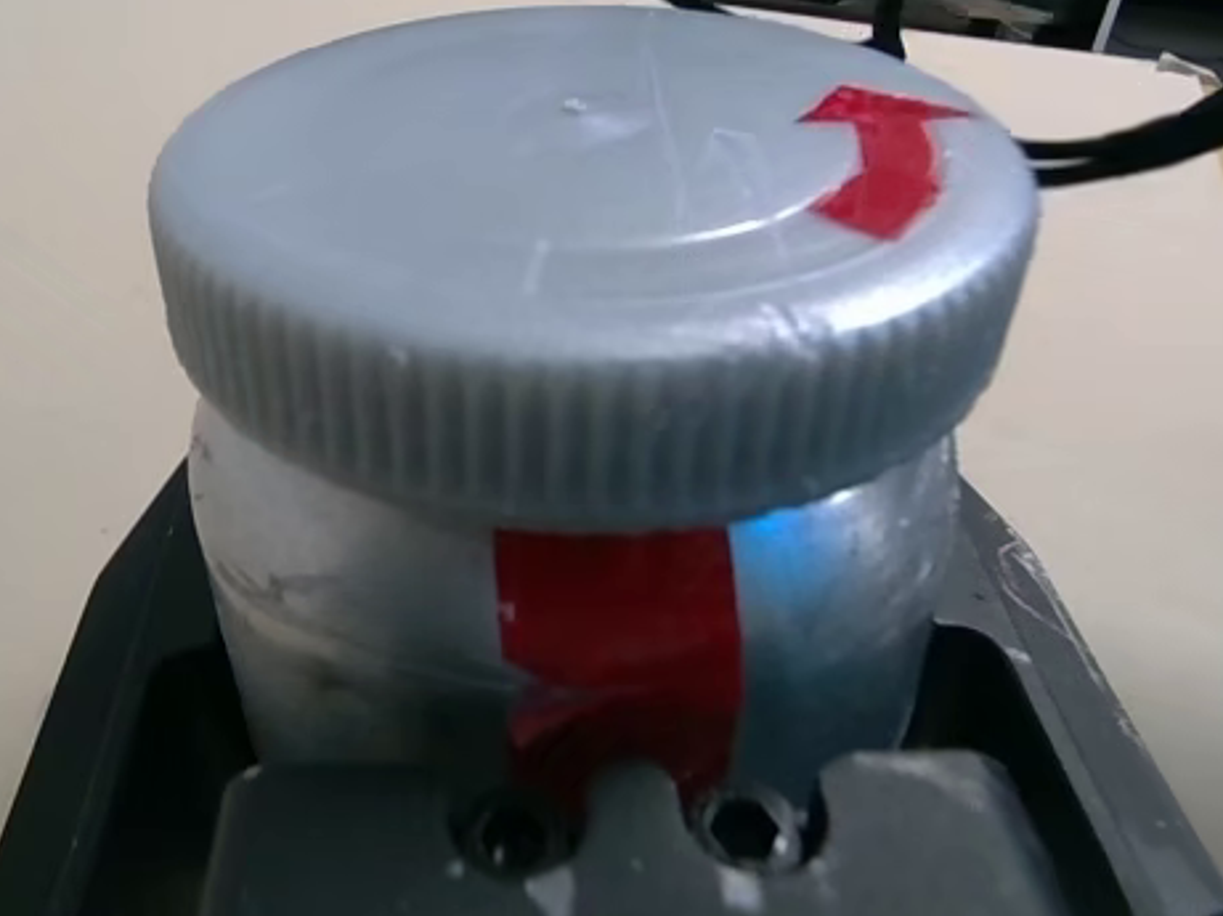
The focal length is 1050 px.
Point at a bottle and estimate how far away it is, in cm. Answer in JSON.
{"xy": [592, 319], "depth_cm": 6.1}
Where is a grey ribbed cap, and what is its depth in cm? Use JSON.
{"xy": [531, 266], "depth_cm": 6.5}
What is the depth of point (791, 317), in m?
0.06
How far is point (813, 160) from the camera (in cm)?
7.5
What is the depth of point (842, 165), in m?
0.07
